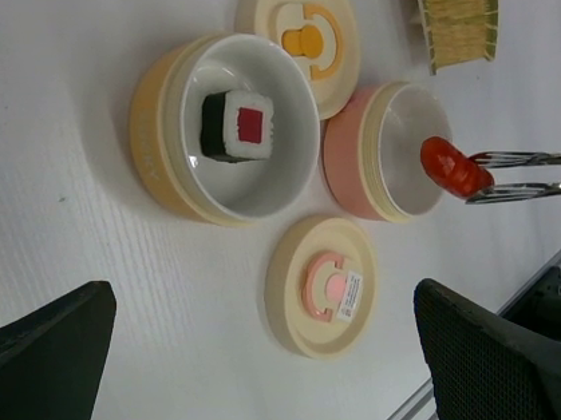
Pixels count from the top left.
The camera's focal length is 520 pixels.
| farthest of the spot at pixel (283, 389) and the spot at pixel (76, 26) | the spot at pixel (283, 389) |
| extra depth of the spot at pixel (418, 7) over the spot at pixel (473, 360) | 36.2 cm |
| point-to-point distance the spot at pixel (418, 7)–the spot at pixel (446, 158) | 16.7 cm |
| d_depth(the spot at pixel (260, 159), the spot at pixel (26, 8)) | 9.2 cm |
